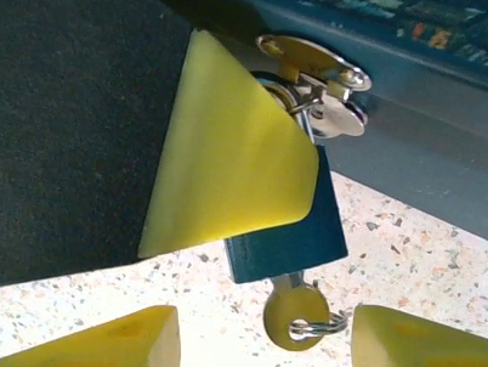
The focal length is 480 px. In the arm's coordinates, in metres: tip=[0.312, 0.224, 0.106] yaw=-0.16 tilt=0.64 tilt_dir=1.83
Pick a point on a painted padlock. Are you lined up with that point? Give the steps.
Painted padlock: at (271, 253)
Going straight down, the gripper lands at: (336, 267)
Error right in the image ≈ 0.002 m
Error up in the image ≈ 0.015 m
Image right, in the arm's axes = (cos(yaw), sin(yaw)) = (cos(-0.16), sin(-0.16)) = (0.987, -0.159)
Image up, in the arm's axes = (-sin(yaw), cos(yaw)) = (0.159, 0.987)
Move = error right × image right + error up × image up = 0.002 × (0.987, -0.159) + 0.015 × (0.159, 0.987) = (0.004, 0.014) m
Goal = tip + move = (0.312, 0.224) + (0.004, 0.014) = (0.316, 0.238) m
Distance to move = √(0.004² + 0.014²) = 0.015 m
Lined up (within 0.02 m)? 0.015 < 0.02, so yes
